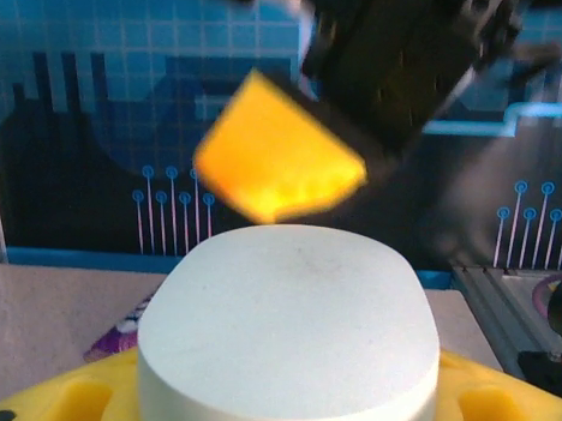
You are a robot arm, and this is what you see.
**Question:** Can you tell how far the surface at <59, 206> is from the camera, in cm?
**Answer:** ~73.2cm.

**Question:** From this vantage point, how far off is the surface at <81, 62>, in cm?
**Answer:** ~65.3cm.

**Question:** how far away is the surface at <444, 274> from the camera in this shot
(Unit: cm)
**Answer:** ~69.4cm.

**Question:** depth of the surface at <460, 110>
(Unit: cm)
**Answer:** ~62.2cm.

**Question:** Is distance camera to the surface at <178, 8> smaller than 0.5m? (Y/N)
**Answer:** N.

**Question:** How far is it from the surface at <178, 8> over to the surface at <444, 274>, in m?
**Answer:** ~0.533m.

